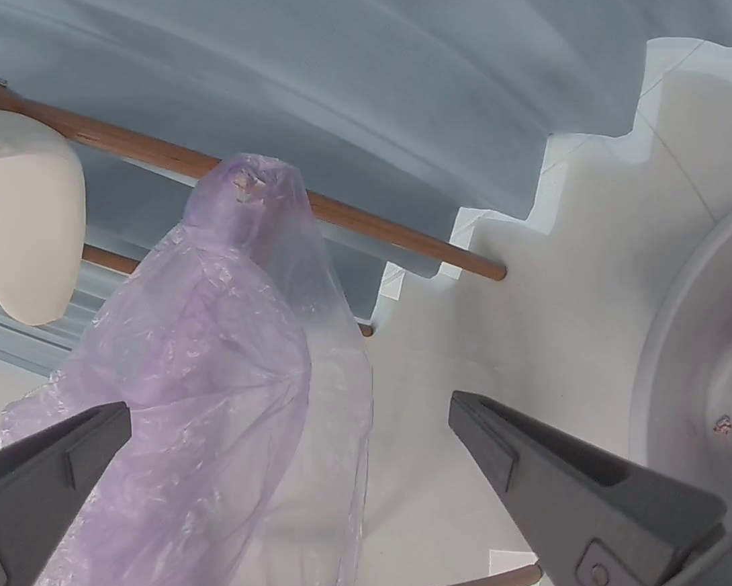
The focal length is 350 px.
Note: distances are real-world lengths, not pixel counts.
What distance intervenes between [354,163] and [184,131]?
233mm

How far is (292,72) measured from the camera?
27.7 cm

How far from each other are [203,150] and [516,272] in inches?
19.02

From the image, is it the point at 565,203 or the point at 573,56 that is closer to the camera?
the point at 573,56

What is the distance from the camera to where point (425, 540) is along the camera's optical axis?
20.41 inches

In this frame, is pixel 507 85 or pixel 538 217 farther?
pixel 538 217

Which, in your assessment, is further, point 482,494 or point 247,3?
point 482,494

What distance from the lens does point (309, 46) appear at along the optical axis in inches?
10.59

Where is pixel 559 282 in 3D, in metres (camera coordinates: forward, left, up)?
(0.469, -0.269, 0.008)

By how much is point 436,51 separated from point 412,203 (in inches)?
9.55

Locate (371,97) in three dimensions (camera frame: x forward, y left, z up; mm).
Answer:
(313, -11, 191)

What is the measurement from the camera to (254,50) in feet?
0.833

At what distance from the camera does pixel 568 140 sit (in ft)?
1.513

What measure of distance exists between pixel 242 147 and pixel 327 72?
16.6 cm

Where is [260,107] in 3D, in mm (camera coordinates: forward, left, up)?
(379, 126, 229)

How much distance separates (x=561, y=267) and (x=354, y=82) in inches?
14.58

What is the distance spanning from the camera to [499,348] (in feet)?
1.733

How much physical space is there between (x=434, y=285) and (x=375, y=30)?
47.3 centimetres

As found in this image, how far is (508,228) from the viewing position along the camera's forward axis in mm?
560

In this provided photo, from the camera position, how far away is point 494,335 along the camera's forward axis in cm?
54.1

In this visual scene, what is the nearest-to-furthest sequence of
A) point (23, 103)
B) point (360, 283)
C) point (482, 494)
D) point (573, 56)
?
1. point (23, 103)
2. point (573, 56)
3. point (482, 494)
4. point (360, 283)

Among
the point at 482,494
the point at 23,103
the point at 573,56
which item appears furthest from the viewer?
the point at 482,494

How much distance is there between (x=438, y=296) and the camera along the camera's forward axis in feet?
2.178
